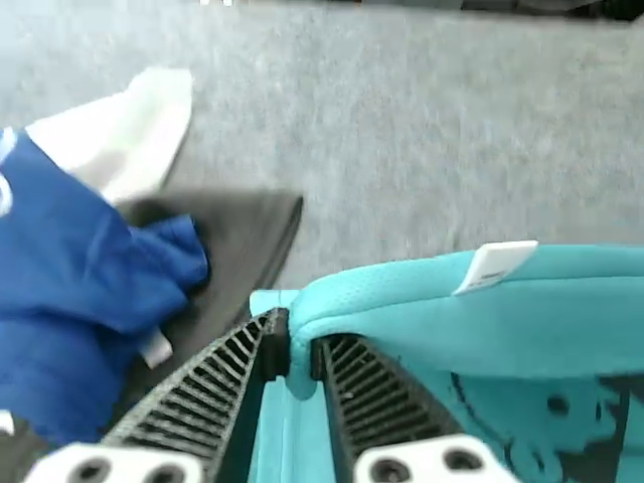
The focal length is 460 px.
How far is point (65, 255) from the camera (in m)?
0.19
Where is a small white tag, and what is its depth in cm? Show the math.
Pixel: (157, 351)
Edges: (147, 341), (164, 360)
Size in the image = sqrt((164 - 147)^2 + (360 - 341)^2) = 25 px
Real size: about 1.3 cm
Distance = focal length * real size / size in the image = 460 * 1.3 / 25 = 23.9 cm
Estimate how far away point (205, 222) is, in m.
0.26
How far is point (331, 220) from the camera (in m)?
0.27
